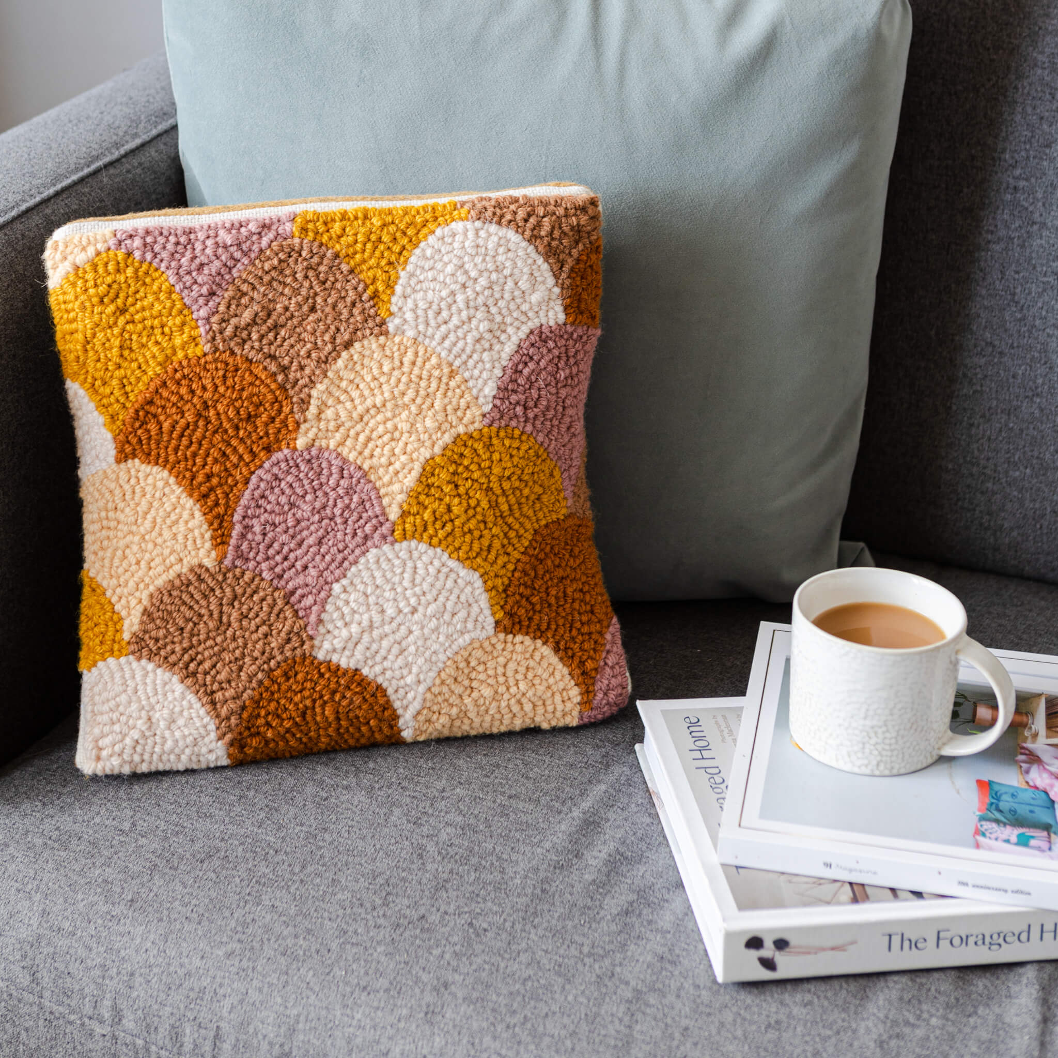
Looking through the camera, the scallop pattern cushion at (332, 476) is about 0.831 metres away.
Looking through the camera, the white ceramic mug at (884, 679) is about 0.753 metres away.
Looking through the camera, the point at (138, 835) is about 0.810 metres away.
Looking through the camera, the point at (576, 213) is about 0.836 metres away.
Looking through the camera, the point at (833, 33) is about 0.873 metres away.
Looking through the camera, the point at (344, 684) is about 0.843 metres away.
